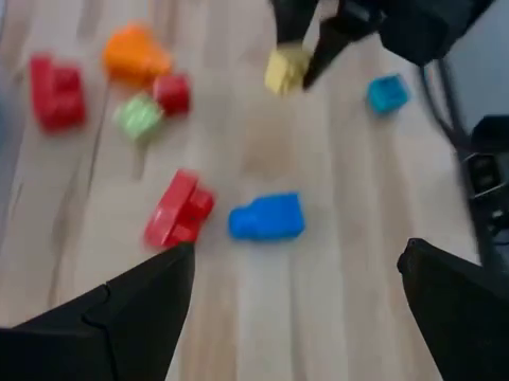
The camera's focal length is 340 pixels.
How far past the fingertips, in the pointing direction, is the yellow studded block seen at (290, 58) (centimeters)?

19.4 cm.

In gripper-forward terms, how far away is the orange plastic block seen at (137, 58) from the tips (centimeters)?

24.5 cm.

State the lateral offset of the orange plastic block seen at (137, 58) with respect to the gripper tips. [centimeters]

Left 13.1 cm.

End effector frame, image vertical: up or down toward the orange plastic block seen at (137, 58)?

Up.

